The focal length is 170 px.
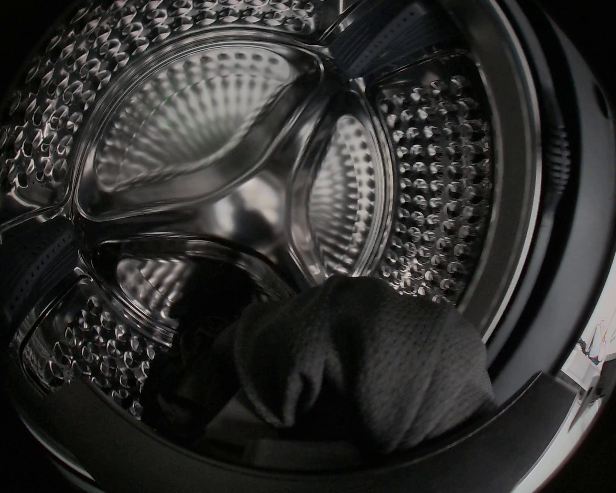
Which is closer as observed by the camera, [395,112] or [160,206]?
[160,206]

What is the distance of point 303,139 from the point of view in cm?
17.7

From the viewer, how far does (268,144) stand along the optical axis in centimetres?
16.2

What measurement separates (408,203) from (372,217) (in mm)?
79

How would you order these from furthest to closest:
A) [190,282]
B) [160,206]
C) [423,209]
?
[423,209] > [190,282] > [160,206]

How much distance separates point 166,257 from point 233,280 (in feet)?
0.290

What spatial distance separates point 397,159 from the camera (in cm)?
25.4

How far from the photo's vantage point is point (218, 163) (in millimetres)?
151

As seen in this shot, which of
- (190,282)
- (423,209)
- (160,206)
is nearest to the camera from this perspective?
(160,206)

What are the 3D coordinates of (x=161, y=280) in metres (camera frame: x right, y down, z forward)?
(-0.190, 0.045, 0.173)

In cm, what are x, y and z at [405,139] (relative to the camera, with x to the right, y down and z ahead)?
(15.9, -17.3, 21.8)

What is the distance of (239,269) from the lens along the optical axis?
0.663ft

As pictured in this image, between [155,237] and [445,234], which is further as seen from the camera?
[445,234]

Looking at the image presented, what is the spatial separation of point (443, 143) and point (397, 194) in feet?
0.402

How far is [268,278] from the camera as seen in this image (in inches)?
8.57

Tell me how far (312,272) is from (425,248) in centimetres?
19.3

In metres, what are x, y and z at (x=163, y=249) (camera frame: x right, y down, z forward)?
(-0.173, 0.004, 0.162)

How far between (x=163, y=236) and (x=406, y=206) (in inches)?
14.50

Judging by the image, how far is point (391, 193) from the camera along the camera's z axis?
0.292 metres

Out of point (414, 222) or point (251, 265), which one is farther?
point (414, 222)

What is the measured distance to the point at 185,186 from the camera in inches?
5.77

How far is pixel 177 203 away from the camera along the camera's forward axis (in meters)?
0.149

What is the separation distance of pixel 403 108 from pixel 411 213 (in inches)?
6.89
